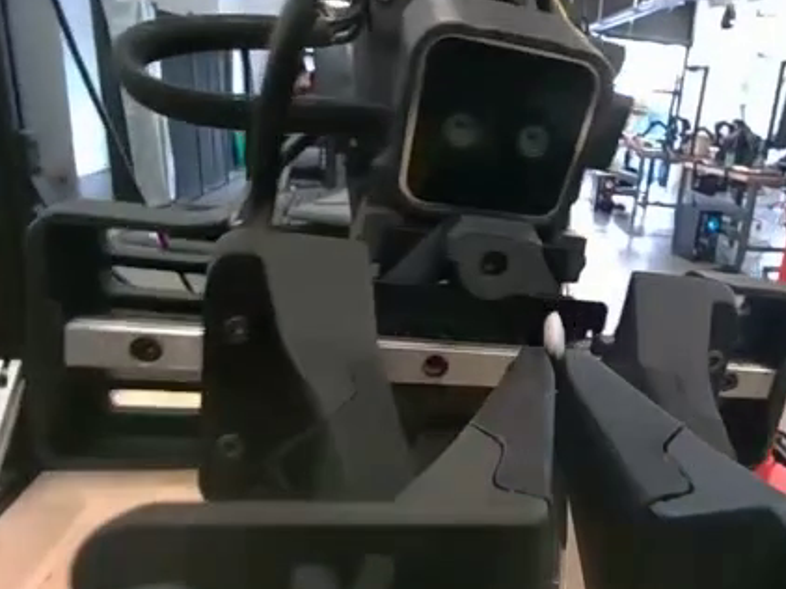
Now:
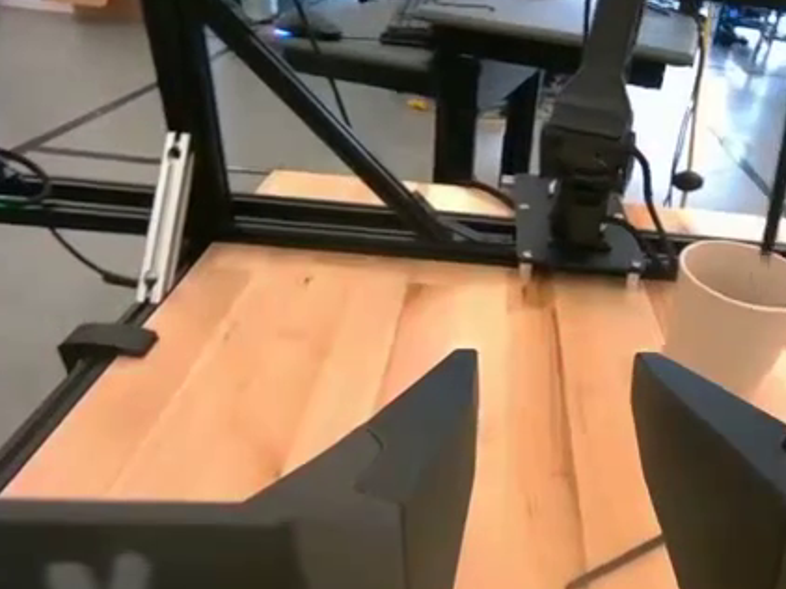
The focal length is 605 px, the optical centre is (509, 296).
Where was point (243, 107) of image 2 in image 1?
hidden
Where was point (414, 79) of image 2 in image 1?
hidden
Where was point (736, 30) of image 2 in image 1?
[613, 198]
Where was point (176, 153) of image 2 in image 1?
[2, 382]
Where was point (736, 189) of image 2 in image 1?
hidden
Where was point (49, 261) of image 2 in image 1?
out of view
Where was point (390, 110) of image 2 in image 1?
hidden
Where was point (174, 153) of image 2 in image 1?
out of view
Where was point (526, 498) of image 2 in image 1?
out of view
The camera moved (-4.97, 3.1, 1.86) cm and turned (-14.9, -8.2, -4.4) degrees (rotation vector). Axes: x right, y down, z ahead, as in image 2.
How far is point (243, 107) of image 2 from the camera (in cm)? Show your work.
In image 1: hidden, so can't triangulate
Depth by eye ≈ 330.1 cm
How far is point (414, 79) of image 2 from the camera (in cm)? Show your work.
In image 1: hidden, so can't triangulate
Depth by eye ≈ 103.6 cm
